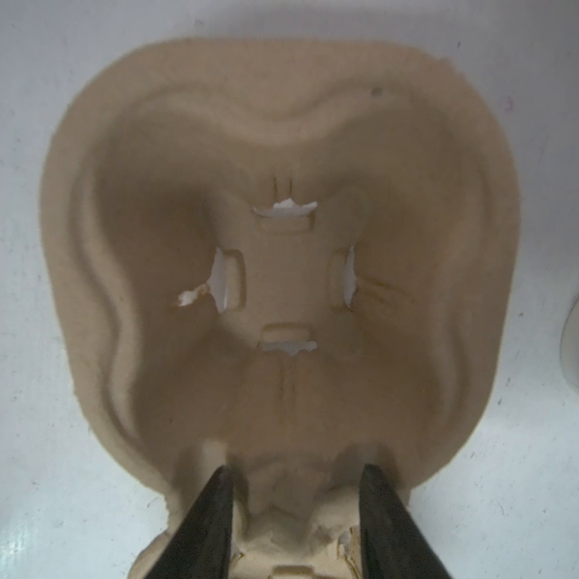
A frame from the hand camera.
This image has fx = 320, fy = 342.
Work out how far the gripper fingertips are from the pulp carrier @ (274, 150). about 8.4 cm
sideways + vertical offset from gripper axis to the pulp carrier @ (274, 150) 0.1 cm to the left / 8.3 cm up
